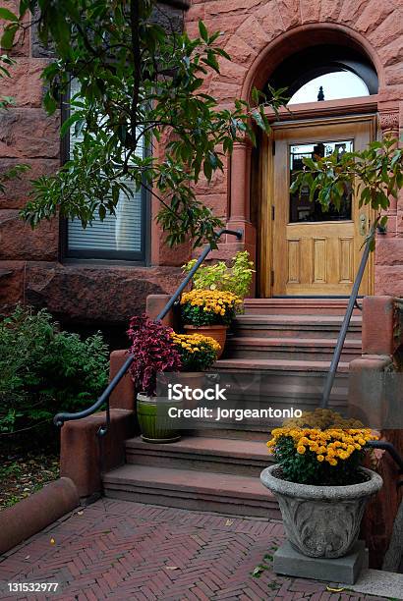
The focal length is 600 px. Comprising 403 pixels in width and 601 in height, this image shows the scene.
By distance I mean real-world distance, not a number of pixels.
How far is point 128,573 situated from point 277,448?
1186 mm

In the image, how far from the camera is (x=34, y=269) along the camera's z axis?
752 cm

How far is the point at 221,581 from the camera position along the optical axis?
139 inches

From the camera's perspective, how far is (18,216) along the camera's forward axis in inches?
291

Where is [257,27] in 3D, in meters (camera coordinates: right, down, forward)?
(0.75, -3.69, 8.16)

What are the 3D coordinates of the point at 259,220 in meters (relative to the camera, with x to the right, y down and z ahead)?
(0.84, -1.15, 8.71)

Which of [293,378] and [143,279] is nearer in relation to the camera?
[293,378]

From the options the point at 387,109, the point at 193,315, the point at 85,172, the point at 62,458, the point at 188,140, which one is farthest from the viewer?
the point at 387,109

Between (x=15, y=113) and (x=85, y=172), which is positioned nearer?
(x=85, y=172)

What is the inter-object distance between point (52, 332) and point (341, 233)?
4075 mm

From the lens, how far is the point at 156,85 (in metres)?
3.18

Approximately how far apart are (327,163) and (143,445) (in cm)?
307

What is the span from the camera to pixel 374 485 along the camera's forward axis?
3.57 metres

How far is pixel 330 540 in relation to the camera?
3.54m

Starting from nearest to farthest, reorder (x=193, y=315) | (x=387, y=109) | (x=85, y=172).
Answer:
(x=85, y=172)
(x=193, y=315)
(x=387, y=109)

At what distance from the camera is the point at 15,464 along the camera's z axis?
6148 mm

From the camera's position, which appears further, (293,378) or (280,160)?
(280,160)

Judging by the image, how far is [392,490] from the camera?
186 inches

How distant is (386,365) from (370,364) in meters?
0.24

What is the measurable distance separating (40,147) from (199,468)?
4674 millimetres

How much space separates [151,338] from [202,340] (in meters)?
0.58

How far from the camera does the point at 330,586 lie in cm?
344

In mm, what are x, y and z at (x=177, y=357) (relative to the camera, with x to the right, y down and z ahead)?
(-212, 506, 5316)
